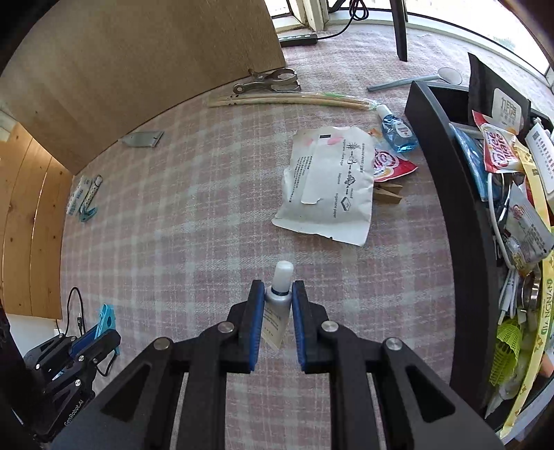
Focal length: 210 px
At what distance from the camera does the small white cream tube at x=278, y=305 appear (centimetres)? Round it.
11
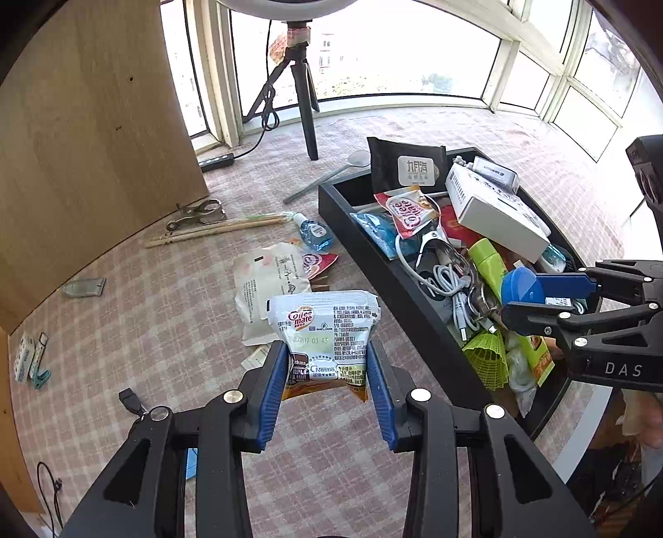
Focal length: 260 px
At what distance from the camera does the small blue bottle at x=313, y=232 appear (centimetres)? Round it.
27
